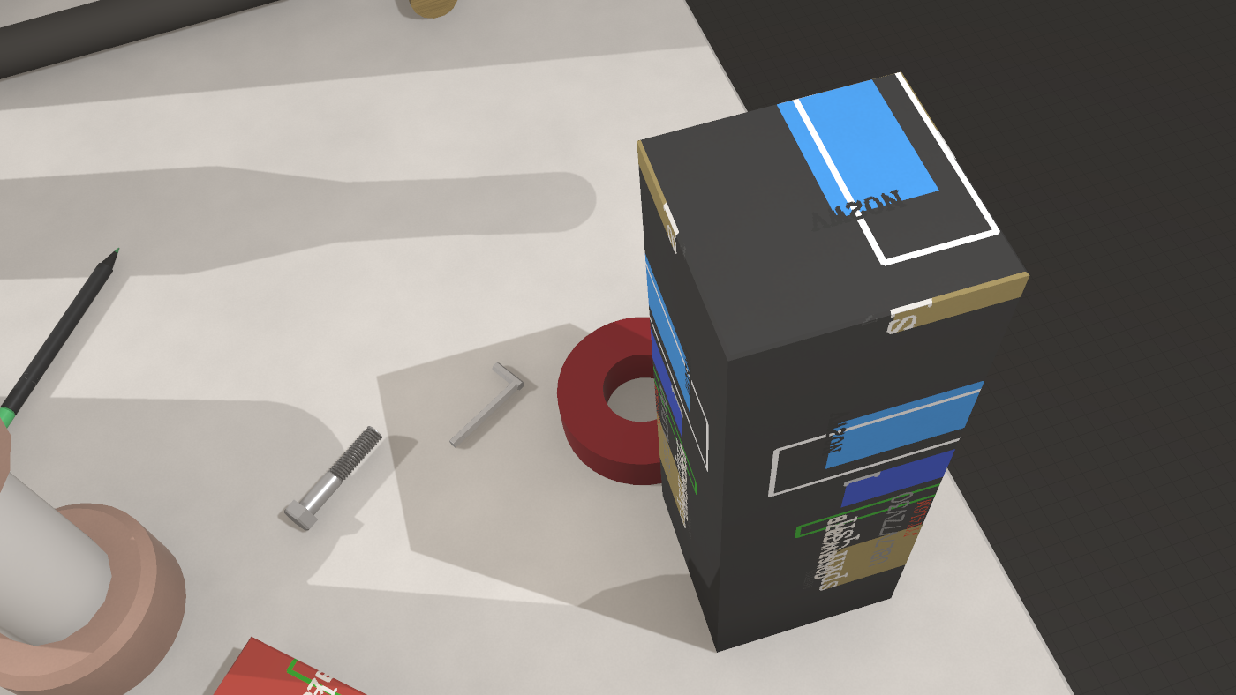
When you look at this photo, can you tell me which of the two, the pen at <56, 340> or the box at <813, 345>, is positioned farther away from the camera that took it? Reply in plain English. I think the pen.
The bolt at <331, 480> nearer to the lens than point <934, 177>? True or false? false
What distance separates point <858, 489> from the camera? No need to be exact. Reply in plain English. About 0.31 m from the camera.
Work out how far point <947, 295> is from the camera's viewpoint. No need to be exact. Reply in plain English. Maybe 0.23 m.
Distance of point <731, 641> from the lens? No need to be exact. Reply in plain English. Somewhere near 0.39 m.
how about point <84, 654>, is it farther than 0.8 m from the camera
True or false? false
